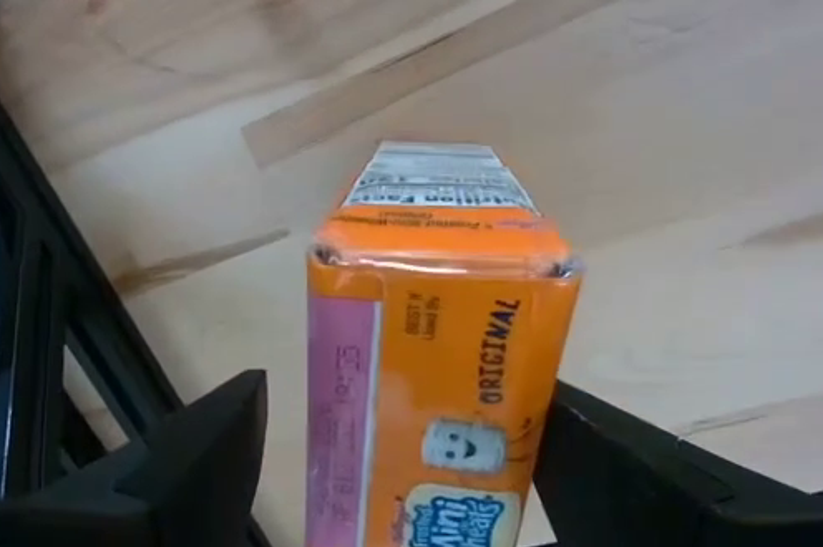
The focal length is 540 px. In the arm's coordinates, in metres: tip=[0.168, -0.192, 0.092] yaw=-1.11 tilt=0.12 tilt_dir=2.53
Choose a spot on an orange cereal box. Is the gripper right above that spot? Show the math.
Orange cereal box: pixel (438, 382)
Spot straight below the gripper: (400, 396)
Error right in the picture ≈ 0.006 m
Error up in the picture ≈ 0.013 m
Picture right, in the arm's axes = (cos(yaw), sin(yaw)) = (cos(-1.11), sin(-1.11)) = (0.445, -0.896)
Picture up, in the arm's axes = (-sin(yaw), cos(yaw)) = (0.896, 0.445)
Move = error right × picture right + error up × picture up = 0.006 × (0.445, -0.896) + 0.013 × (0.896, 0.445) = (0.014, 0.000) m
Target = tip + move = (0.168, -0.192) + (0.014, 0.000) = (0.182, -0.192) m
Length of the move = √(0.014² + 0.000²) = 0.014 m
Lined up (within 0.02 m)? 0.014 < 0.02, so yes
